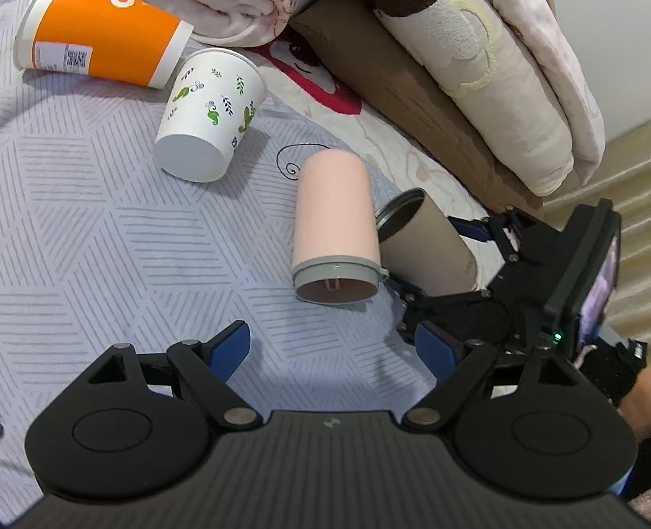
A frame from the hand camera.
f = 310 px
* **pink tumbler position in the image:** <335, 224>
